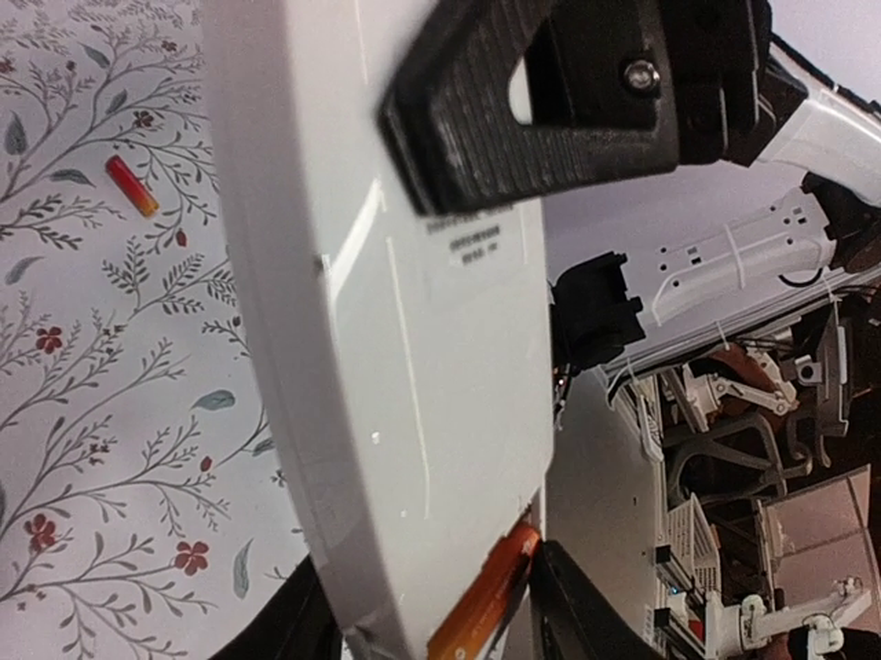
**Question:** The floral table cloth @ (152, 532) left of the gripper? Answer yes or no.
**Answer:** Yes.

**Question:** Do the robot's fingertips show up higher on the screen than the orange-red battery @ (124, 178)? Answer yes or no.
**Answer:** No.

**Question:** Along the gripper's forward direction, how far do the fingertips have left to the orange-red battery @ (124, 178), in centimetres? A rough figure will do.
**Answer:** About 17 centimetres, forward only.

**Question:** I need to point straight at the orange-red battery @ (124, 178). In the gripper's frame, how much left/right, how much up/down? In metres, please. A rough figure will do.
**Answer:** Move the gripper 0.18 metres left and 0.07 metres up.

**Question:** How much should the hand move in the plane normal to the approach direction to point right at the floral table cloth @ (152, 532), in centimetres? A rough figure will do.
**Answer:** The in-plane displacement from the gripper axis to the floral table cloth @ (152, 532) amounts to 13 centimetres left and 7 centimetres down.

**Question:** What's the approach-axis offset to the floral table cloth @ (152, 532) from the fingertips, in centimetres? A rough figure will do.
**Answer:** That'd be 6 centimetres.

